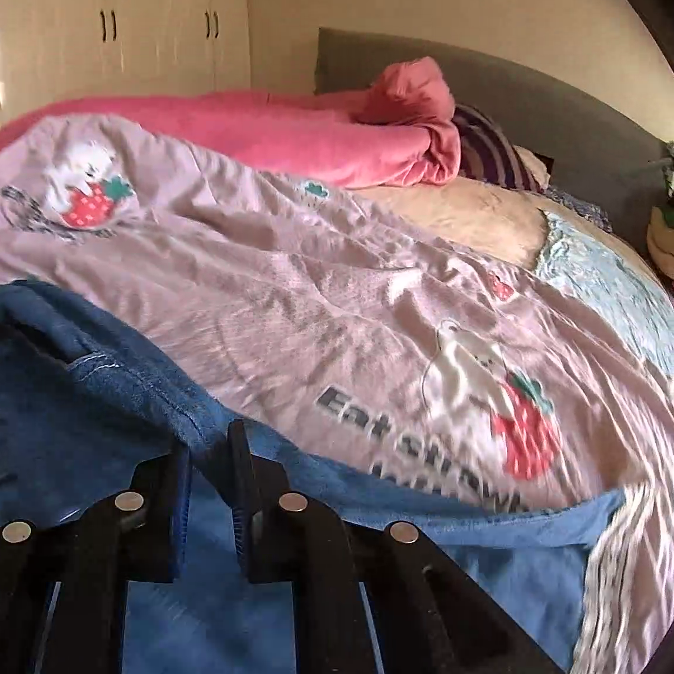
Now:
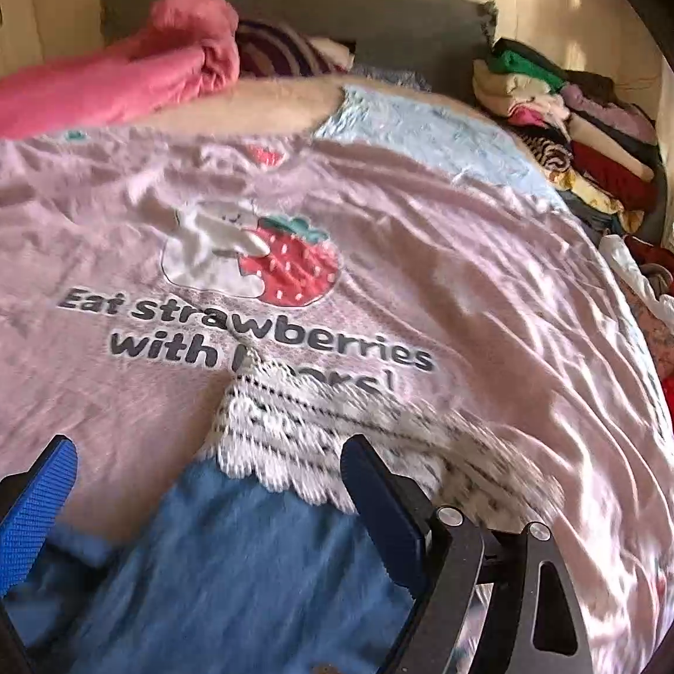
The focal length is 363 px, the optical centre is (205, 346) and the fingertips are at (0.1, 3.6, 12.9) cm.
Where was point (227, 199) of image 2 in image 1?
[478, 334]
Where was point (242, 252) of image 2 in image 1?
[493, 408]
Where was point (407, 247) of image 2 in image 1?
[607, 442]
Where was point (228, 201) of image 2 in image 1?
[479, 338]
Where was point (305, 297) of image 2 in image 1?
[532, 475]
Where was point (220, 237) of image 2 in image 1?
[476, 383]
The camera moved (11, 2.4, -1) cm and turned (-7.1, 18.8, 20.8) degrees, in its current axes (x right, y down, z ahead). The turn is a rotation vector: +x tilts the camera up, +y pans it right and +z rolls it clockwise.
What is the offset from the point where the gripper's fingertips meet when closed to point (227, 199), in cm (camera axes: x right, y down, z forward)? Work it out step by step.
In image 1: (478, 334)
Lens distortion: too large to triangulate
Depth ≈ 32.9 cm
Right of the camera ≈ 2.2 cm
Down from the camera ≈ -14.2 cm
From the fingertips = (right, down, depth) - fingertips = (2.2, -14.2, 32.9) - (0.1, 3.6, 12.9) = (2.1, -17.8, 20.0) cm
Would the fingertips close on that exact spot? no
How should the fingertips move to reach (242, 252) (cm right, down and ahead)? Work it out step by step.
In image 1: (493, 408)
Lens distortion: too large to triangulate
Depth ≈ 27.9 cm
Right of the camera ≈ 2.9 cm
Down from the camera ≈ -7.4 cm
From the fingertips = (right, down, depth) - fingertips = (2.9, -7.4, 27.9) - (0.1, 3.6, 12.9) = (2.8, -11.0, 15.0) cm
Would the fingertips close on that exact spot? no
